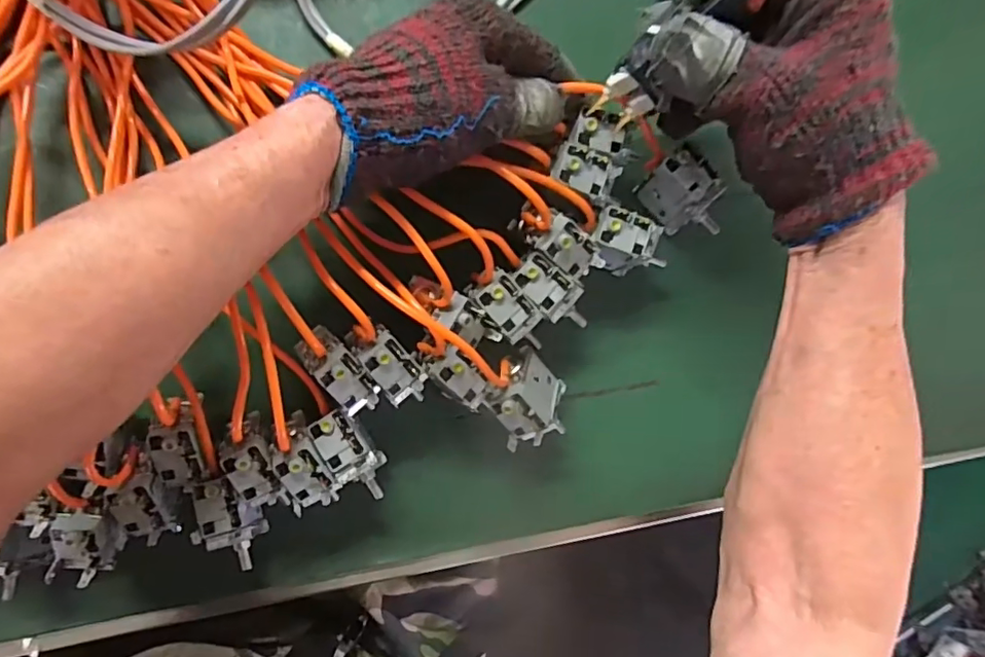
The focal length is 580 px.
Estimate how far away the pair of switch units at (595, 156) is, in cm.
33.0
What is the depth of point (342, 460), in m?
0.33
